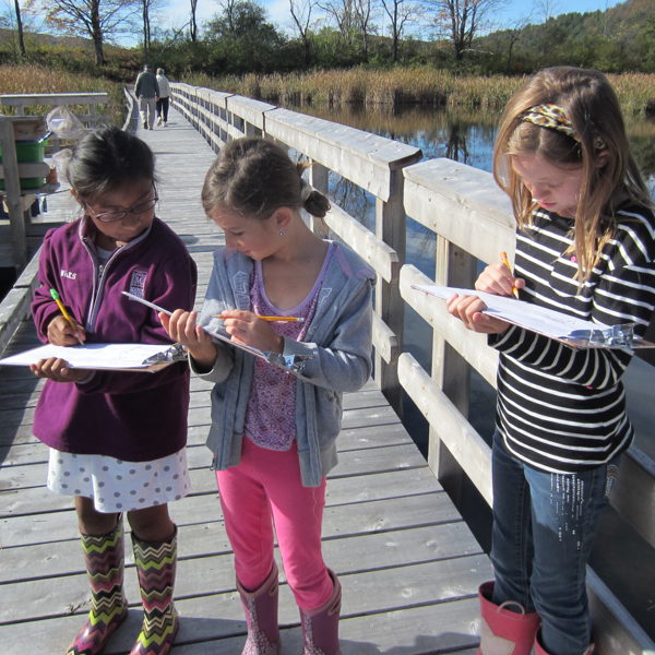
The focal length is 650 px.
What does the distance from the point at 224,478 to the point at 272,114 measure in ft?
12.7

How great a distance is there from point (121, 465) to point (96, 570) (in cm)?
33

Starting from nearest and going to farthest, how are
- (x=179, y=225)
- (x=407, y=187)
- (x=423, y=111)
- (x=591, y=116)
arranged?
(x=591, y=116) < (x=407, y=187) < (x=179, y=225) < (x=423, y=111)

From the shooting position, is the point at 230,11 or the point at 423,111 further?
the point at 230,11

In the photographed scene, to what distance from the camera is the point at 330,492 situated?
2.43 m

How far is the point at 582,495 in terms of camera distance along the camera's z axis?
50.0 inches

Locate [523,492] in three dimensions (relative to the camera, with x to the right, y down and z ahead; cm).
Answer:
(44, 37, 145)

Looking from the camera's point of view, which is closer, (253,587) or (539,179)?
(539,179)

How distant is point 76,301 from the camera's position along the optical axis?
1.61 m

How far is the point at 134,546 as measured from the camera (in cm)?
167

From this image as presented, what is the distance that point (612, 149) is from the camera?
1167mm

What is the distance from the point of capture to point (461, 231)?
192 centimetres

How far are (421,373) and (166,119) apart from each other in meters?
17.3

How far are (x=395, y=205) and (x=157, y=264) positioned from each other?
1.43m

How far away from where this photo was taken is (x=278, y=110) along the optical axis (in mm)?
4906

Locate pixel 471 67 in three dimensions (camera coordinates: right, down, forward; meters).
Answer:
(8.97, -16.28, 40.78)

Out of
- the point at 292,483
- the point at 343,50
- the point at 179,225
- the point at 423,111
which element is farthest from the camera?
the point at 343,50

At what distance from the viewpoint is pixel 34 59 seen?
3856 centimetres

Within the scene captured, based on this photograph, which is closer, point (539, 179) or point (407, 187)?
point (539, 179)

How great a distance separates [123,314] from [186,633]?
0.91 meters

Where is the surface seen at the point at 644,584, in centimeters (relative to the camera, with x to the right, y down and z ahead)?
(146, 118, 300)

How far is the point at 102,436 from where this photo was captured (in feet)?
5.16

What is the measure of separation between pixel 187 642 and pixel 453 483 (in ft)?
3.87
